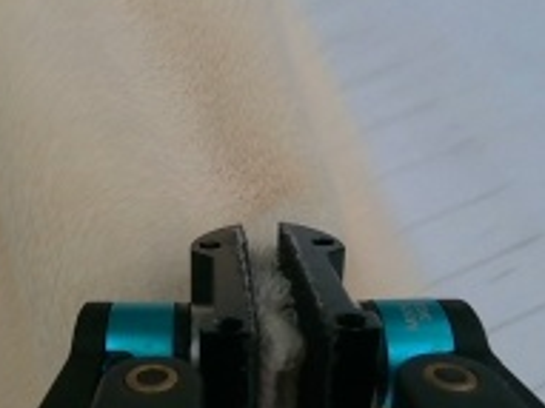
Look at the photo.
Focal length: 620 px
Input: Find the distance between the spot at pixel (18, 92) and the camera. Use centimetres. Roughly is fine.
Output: 16 centimetres
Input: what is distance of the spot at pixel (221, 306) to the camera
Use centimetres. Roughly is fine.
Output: 8 centimetres
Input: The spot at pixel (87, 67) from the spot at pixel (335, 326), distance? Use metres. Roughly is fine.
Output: 0.11 metres
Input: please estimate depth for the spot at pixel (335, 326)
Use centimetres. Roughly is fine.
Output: 8 centimetres
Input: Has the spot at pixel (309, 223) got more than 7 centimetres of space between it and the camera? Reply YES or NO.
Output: YES
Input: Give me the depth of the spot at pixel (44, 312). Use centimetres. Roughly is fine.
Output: 13 centimetres
